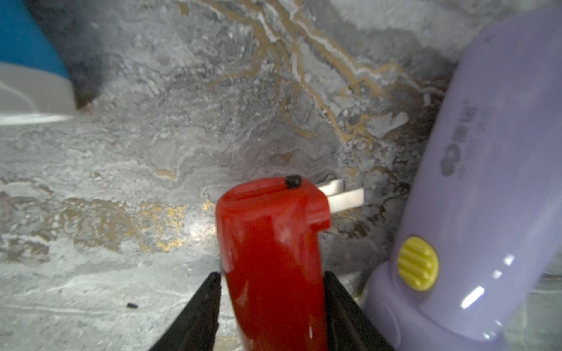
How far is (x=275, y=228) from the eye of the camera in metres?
0.07

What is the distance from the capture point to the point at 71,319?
0.364ft

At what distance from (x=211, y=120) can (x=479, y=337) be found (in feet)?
0.37

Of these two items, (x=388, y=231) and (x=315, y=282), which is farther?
(x=388, y=231)

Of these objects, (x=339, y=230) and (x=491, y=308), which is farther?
(x=339, y=230)

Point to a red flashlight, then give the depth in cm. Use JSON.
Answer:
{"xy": [273, 258], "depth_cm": 6.9}

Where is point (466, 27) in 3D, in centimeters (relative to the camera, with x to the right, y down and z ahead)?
(7.2, -5.0, 7.3)

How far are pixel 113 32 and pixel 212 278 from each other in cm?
9.9

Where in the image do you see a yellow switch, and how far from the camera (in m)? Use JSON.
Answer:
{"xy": [418, 263], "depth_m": 0.067}

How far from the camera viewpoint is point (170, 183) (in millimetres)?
89

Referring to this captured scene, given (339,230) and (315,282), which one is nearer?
(315,282)

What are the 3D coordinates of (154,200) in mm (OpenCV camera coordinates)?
(-55, 13, 92)

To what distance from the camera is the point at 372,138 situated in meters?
0.08

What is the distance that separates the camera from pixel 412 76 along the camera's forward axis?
3.05 inches

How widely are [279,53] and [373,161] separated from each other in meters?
0.06

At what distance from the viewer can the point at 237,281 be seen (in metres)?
0.07

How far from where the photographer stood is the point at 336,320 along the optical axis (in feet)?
0.25

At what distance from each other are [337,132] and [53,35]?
0.375ft

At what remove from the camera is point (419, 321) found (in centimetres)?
6.5
